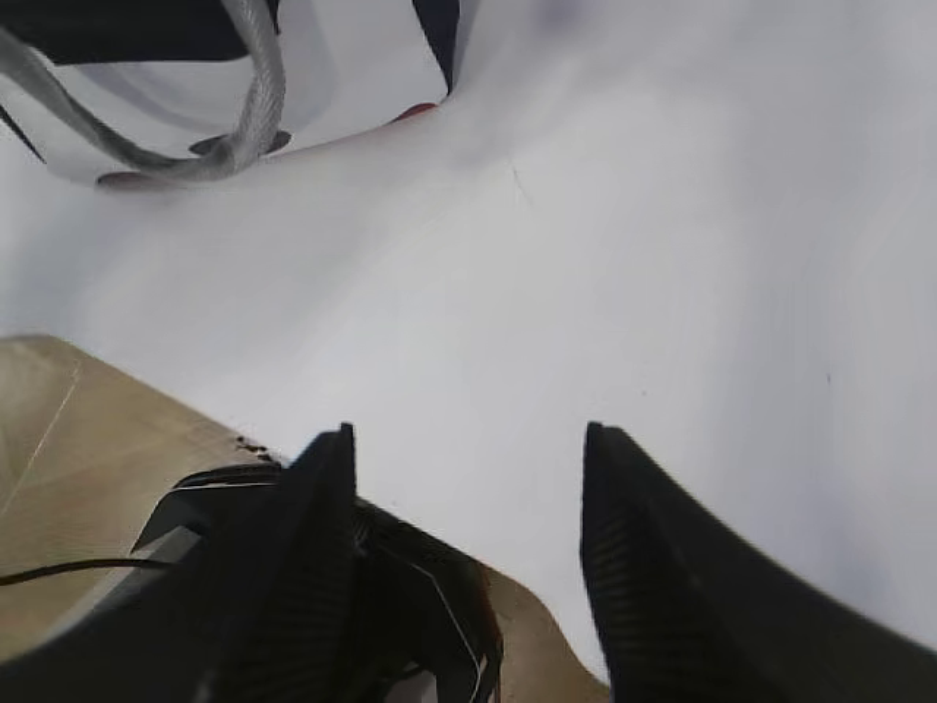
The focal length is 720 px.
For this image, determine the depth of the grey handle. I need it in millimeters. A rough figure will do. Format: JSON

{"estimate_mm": 327}

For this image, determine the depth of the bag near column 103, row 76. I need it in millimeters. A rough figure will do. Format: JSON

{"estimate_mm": 303}

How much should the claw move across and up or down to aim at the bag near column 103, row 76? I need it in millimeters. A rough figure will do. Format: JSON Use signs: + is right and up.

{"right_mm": -147, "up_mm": 42}

